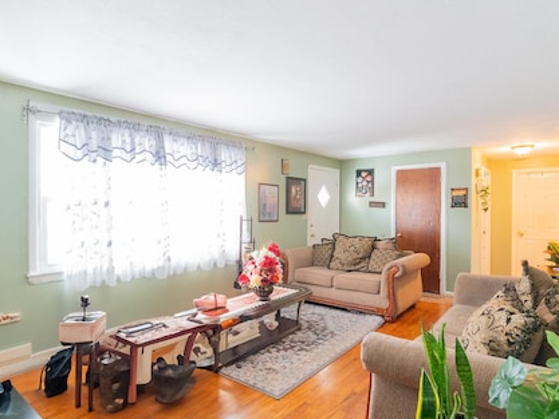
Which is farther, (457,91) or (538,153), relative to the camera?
(538,153)

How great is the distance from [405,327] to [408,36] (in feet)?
9.72

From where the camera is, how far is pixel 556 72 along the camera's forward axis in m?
2.44

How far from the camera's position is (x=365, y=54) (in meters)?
2.14

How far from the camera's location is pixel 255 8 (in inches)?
65.0

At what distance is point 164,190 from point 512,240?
573cm

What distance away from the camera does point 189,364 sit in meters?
2.34

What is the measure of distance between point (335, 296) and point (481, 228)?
2873 mm

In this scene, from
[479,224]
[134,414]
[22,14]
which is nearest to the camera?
[22,14]

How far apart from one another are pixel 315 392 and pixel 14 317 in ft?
7.52

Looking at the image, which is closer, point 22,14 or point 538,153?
point 22,14

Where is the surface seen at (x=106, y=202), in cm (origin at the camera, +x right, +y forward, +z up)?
(-153, 304, 6)

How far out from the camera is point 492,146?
5.02 m

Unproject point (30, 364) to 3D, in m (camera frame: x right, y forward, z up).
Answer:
(-1.93, 2.64, -1.20)

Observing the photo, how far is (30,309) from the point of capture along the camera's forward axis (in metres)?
2.67

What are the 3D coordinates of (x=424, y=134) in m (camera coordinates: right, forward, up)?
(1.78, 4.31, 0.92)

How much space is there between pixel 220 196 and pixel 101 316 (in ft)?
6.66

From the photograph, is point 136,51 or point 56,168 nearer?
point 136,51

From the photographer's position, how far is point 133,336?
2.20m

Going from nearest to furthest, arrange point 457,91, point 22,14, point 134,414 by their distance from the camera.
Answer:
point 22,14 → point 134,414 → point 457,91

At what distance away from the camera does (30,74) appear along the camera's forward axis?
2.42 metres

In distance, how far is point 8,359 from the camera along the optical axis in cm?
253

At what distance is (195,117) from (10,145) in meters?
1.58
